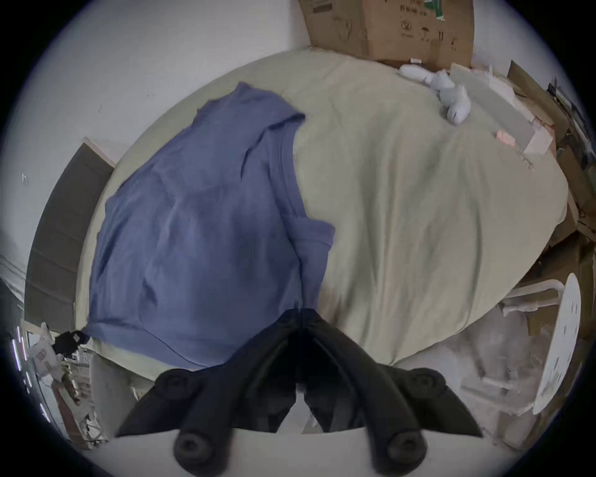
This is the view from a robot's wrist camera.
[request] Next: the spot at pixel <159, 146> or the spot at pixel <340, 170>, which is closer to the camera? Reply in plain English.
[reply] Of the two, the spot at pixel <159, 146> and the spot at pixel <340, 170>, the one nearest the camera is the spot at pixel <340, 170>.
[request] Next: the spot at pixel <435, 154> or the spot at pixel <408, 293>, which is closer to the camera? Reply in plain English.
[reply] Of the two, the spot at pixel <435, 154> and the spot at pixel <408, 293>, the one nearest the camera is the spot at pixel <408, 293>.
[request] Next: the spot at pixel <160, 236> or the spot at pixel <370, 222>, which is closer to the camera? Reply in plain English.
[reply] Of the two, the spot at pixel <160, 236> and the spot at pixel <370, 222>, the one nearest the camera is the spot at pixel <370, 222>.
[request] I want to know how far the spot at pixel <433, 273> is from the camera. Reply in plain English.
[reply] The spot at pixel <433, 273> appears at a camera distance of 11.7 cm.
[request] How far is it from the spot at pixel <433, 273> over to the spot at pixel <370, 222>? Reply in plain English.
[reply] The direct distance between the spot at pixel <433, 273> and the spot at pixel <370, 222> works out to 7.1 cm.
